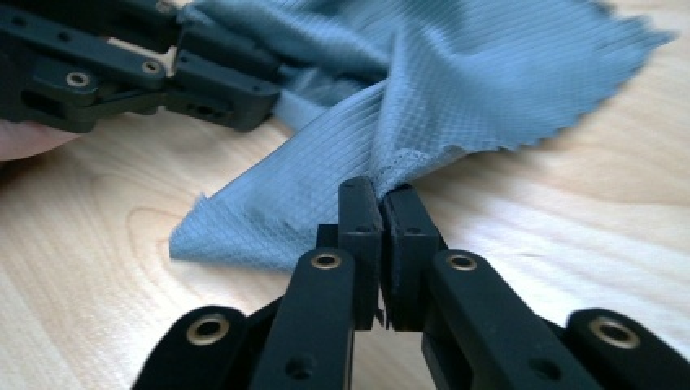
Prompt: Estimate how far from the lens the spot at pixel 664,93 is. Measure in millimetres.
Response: 142

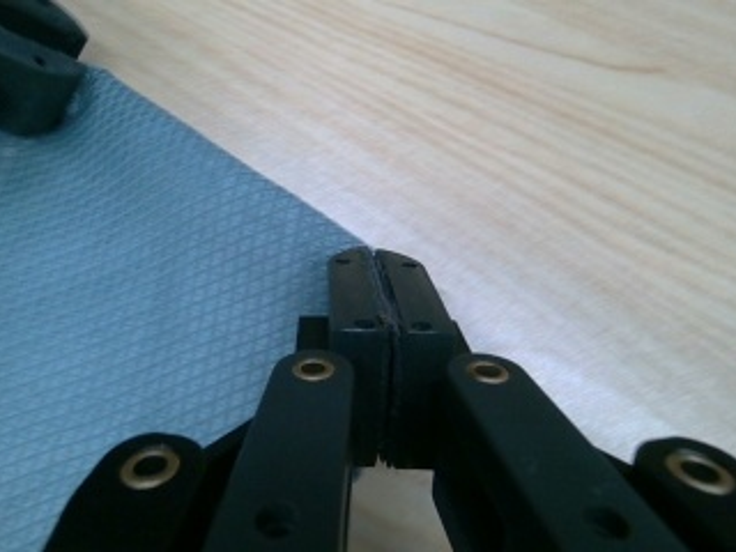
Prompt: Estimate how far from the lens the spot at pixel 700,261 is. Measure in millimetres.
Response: 126

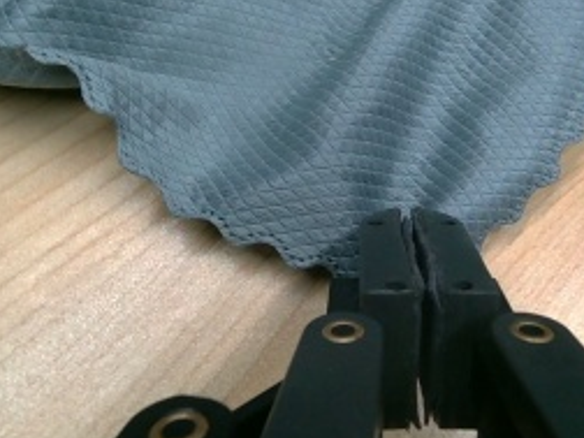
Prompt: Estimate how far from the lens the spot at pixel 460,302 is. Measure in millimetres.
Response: 71

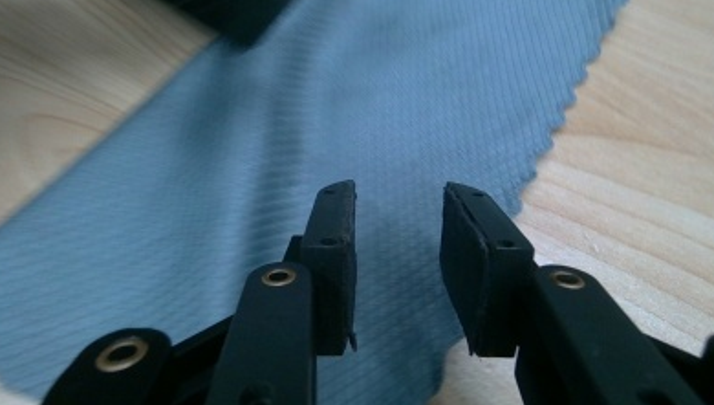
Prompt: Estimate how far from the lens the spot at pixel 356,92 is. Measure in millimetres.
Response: 143

